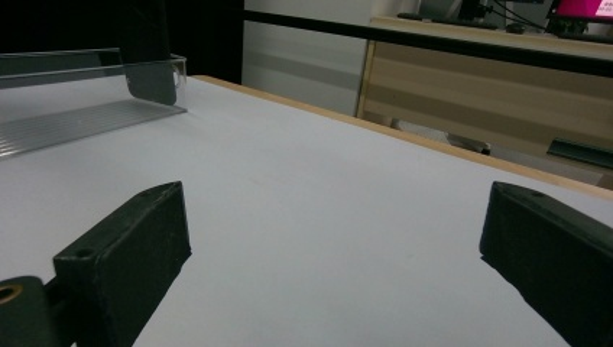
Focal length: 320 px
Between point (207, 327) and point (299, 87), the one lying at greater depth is point (299, 87).
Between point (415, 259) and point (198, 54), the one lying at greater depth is point (198, 54).
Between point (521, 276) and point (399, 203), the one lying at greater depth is point (399, 203).
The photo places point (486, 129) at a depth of 1301 mm.
